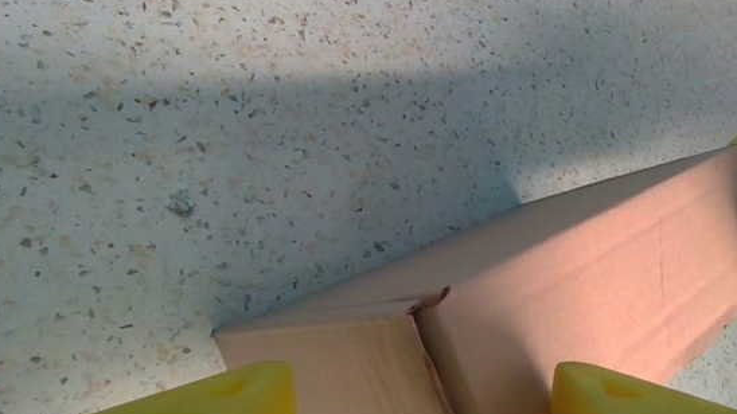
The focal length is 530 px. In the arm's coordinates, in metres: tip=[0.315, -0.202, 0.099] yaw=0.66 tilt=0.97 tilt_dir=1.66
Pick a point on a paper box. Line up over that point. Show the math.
Paper box: at (424, 359)
Going straight down, the gripper lands at: (421, 389)
Error right in the image ≈ -0.004 m
Error up in the image ≈ 0.005 m
Image right, in the arm's axes = (cos(yaw), sin(yaw)) = (cos(0.66), sin(0.66)) = (0.790, 0.613)
Image up, in the arm's axes = (-sin(yaw), cos(yaw)) = (-0.613, 0.790)
Move = error right × image right + error up × image up = -0.004 × (0.790, 0.613) + 0.005 × (-0.613, 0.790) = (-0.006, 0.001) m
New position = tip + move = (0.315, -0.202) + (-0.006, 0.001) = (0.309, -0.201) m
Length of the move = √((-0.006)² + 0.001²) = 0.006 m
Lined up before moving (within 0.02 m)? 0.006 < 0.02, so yes
